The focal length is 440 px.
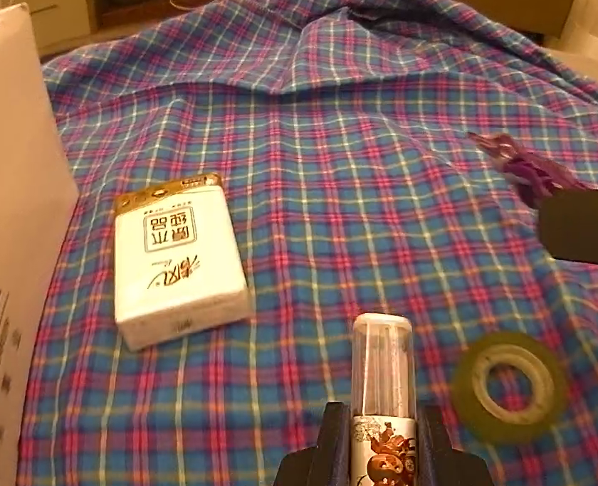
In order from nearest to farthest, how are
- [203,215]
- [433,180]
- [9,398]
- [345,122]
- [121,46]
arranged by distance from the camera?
[9,398]
[203,215]
[433,180]
[345,122]
[121,46]

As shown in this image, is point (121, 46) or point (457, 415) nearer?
point (457, 415)

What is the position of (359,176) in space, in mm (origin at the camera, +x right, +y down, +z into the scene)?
(33, -37, 240)

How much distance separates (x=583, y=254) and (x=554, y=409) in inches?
3.31

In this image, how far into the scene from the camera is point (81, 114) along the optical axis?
0.30 m

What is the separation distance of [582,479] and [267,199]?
0.637ft

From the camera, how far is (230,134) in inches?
10.77

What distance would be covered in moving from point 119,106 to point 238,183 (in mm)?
133

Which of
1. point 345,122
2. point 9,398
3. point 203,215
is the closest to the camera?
point 9,398

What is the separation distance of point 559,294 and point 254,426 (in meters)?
0.14

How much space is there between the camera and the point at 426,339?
0.17 meters

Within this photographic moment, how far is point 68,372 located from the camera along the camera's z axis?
159 mm

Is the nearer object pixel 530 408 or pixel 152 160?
pixel 530 408

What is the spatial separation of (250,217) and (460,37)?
283 mm

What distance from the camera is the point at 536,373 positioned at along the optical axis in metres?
0.15

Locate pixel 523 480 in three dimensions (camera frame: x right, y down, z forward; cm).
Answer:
(8.0, 8.6, 12.7)

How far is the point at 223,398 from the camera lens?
0.510 ft

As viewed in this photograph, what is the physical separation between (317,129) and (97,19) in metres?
1.32

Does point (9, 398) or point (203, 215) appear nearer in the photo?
point (9, 398)

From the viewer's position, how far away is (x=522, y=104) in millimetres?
279

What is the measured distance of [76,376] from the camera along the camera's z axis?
15.7cm

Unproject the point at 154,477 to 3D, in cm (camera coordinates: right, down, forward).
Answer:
(-5.4, 7.8, 13.2)

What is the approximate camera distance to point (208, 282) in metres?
0.16
